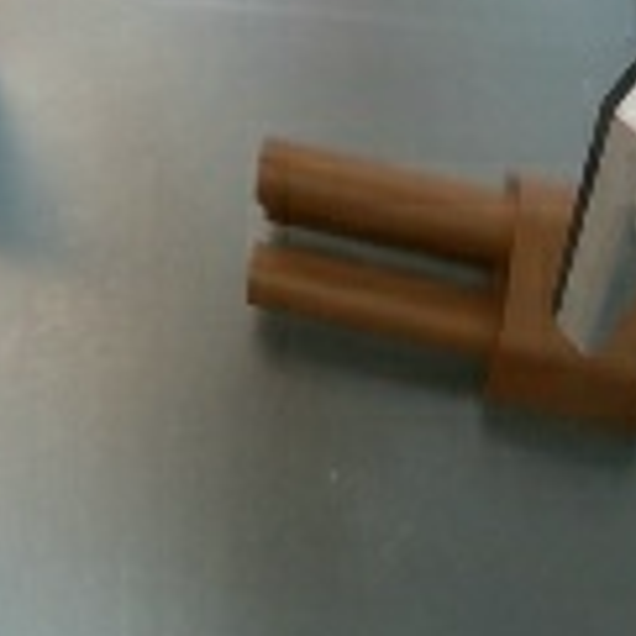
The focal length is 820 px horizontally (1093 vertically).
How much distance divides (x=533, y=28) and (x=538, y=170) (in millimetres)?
46

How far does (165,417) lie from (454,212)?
0.08m

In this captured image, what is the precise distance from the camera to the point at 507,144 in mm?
236

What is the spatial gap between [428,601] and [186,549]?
53 millimetres

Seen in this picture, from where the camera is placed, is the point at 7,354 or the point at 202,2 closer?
the point at 7,354

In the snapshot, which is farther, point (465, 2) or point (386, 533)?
point (465, 2)

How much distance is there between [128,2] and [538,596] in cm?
17.6

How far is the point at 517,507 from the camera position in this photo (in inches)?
7.50

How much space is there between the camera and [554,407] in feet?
0.64

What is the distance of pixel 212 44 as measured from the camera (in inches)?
9.75

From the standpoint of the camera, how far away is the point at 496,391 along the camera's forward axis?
0.641 feet

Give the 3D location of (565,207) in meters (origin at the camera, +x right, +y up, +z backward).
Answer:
(0.055, 0.018, -0.179)

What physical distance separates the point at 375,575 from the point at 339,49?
12.4 cm

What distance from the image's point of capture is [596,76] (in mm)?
250

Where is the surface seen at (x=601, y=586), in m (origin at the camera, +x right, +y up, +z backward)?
(0.064, -0.045, -0.184)

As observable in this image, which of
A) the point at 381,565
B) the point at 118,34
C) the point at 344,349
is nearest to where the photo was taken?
the point at 381,565

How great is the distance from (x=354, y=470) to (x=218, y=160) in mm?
79

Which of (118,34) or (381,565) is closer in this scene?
(381,565)

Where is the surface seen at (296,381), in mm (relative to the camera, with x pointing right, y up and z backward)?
(-5, -11, -202)

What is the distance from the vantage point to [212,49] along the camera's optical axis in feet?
0.81

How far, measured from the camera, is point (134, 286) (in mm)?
211

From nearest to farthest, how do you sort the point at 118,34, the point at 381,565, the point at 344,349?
the point at 381,565 → the point at 344,349 → the point at 118,34

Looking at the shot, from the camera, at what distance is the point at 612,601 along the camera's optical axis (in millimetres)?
182
